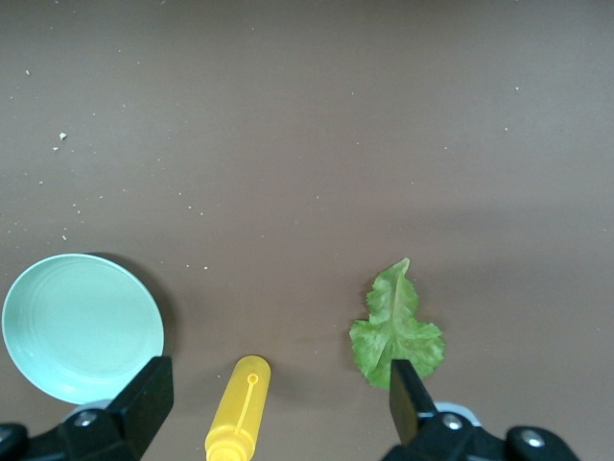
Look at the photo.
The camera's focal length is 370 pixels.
If this photo were printed on thin paper and viewed through the back against a light, would the green lettuce leaf appear to the left or right of the yellow squeeze bottle @ (231,439)? Format: JSON
=> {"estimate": "left"}
If the yellow squeeze bottle @ (231,439) is pushed straight away from the green lettuce leaf, which way does the yellow squeeze bottle @ (231,439) slide in the image, left or right? Format: JSON
=> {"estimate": "left"}
Using screen coordinates where y increases downward, is the dy needed to move a cursor from the yellow squeeze bottle @ (231,439) to the green lettuce leaf negative or positive? Format: JSON
=> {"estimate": "negative"}
In a top-bottom mirrored copy of this photo, which side shows the mint-green plate @ (82,321), right or left? Format: JSON
=> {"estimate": "left"}
